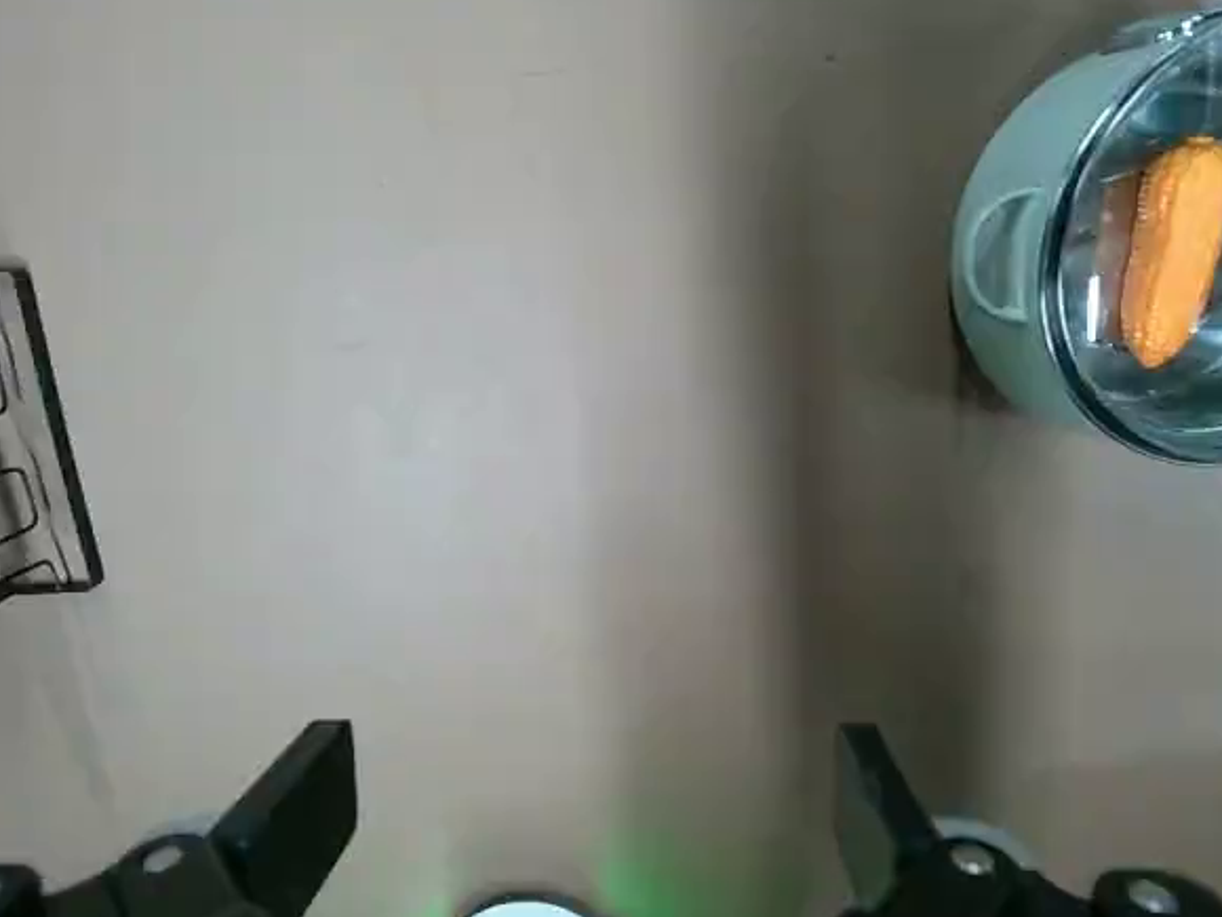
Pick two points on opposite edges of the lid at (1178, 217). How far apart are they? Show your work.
Actual span ≈ 21.4 cm
Edges: (1178, 45), (1178, 458)
Apparent span = 458 − 45 = 413 px
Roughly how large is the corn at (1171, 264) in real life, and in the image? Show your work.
Actual span ≈ 13.6 cm
Edges: (1151, 368), (1197, 137)
Apparent span = √((1197 − 1151)² + (368 − 137)²) = 236 px
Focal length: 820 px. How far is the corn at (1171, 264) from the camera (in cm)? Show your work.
Distance from the camera = focal length × actual span ÷ apparent span = 820 × 13.6 ÷ 236 = 47.3 cm
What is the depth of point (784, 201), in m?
0.543
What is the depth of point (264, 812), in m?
0.108
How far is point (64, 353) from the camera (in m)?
0.547
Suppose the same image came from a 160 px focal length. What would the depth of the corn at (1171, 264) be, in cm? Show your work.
Distance from the camera = focal length × actual span ÷ apparent span = 160 × 13.6 ÷ 236 = 9.2 cm
